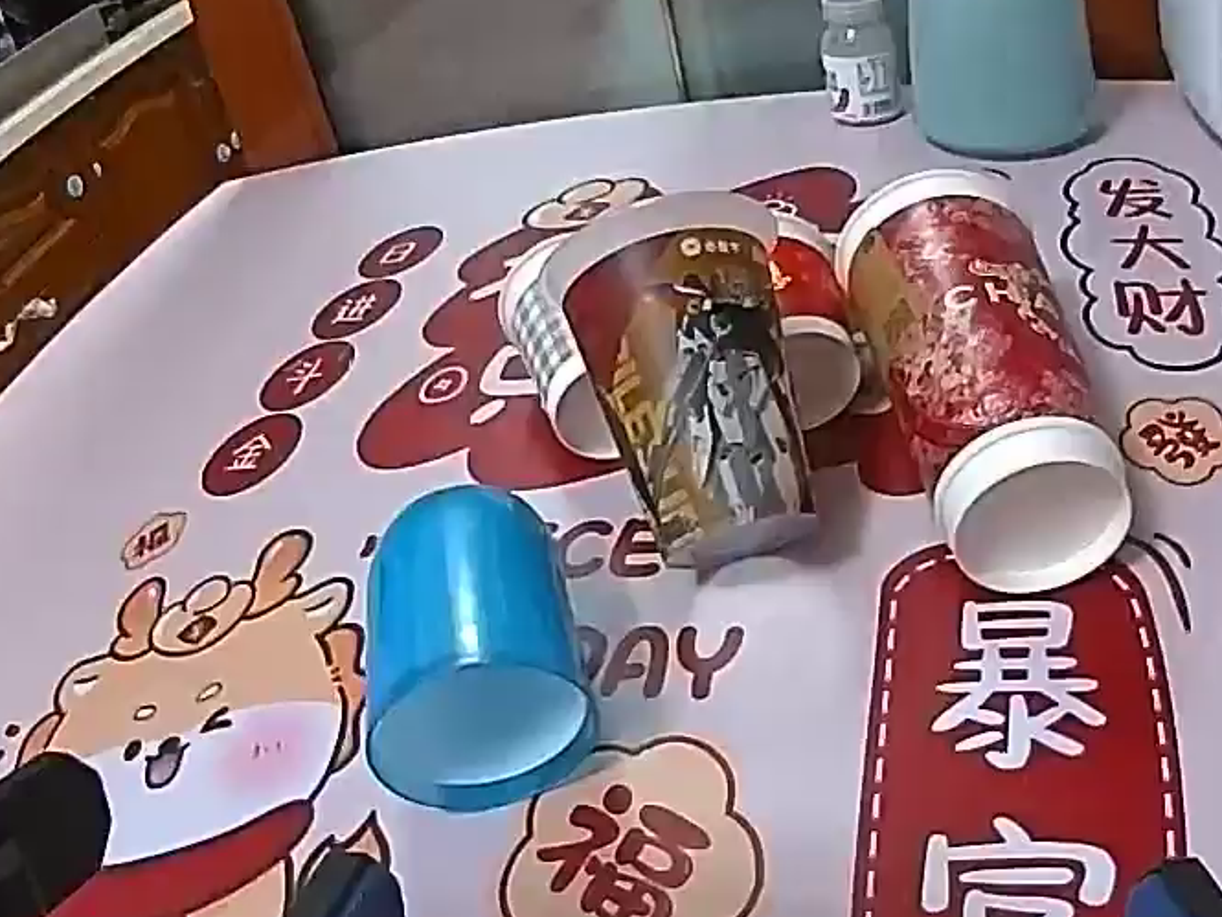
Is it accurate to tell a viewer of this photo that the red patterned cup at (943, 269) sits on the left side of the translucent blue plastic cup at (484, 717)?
No
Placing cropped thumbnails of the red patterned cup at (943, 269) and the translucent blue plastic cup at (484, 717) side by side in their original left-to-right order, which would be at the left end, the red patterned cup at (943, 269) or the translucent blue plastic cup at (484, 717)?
The translucent blue plastic cup
